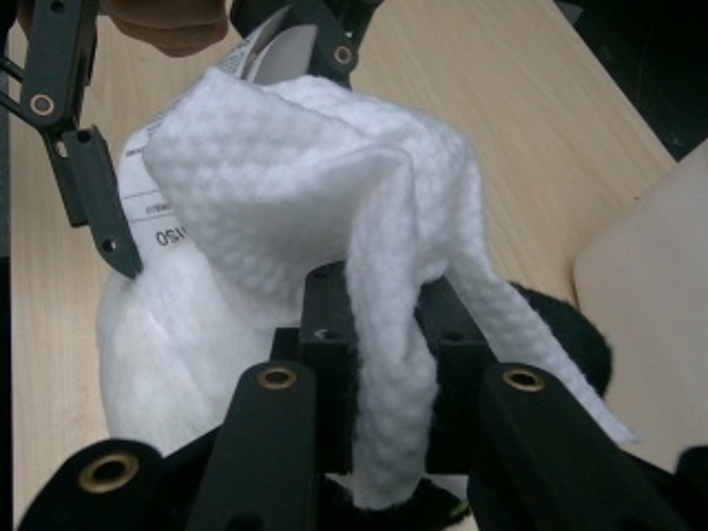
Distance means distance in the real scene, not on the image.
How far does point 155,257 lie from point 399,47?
18.42 inches

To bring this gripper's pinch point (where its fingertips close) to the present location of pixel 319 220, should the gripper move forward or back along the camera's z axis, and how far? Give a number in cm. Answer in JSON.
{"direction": "back", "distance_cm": 2.3}

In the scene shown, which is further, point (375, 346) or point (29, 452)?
point (29, 452)

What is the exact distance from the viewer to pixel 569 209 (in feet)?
1.46

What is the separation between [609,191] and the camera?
467mm

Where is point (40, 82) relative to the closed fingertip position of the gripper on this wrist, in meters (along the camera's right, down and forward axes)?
(-0.081, -0.053, 0.004)

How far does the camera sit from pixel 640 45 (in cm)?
147.4

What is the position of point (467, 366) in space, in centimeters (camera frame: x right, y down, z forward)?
(1.8, 1.6, 7.7)

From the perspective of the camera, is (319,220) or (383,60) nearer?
(319,220)

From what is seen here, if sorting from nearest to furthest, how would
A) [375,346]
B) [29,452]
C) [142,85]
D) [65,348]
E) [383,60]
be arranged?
1. [375,346]
2. [29,452]
3. [65,348]
4. [142,85]
5. [383,60]

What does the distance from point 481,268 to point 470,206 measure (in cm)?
1.3

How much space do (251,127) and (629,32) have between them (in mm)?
1772

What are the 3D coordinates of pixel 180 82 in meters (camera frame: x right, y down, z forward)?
(-0.155, -0.162, 0.417)

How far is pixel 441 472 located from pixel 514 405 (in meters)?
0.02

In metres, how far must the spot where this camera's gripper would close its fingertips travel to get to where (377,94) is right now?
0.39

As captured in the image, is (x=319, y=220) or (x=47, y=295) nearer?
(x=319, y=220)

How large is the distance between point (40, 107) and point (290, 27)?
71 millimetres

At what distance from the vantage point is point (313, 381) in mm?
69

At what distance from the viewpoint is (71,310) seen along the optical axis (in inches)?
11.90

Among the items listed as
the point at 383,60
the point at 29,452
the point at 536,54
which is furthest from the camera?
the point at 536,54

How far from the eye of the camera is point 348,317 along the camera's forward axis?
0.275ft

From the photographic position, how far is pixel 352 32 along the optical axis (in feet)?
0.49

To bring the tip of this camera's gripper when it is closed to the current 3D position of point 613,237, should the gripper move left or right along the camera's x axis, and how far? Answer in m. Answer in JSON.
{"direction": "right", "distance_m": 0.182}

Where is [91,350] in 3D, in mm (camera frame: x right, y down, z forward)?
(-166, 54, 294)

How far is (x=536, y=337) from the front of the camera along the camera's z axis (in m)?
0.10

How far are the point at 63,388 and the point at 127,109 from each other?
235mm

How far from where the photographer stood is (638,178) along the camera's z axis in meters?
0.49
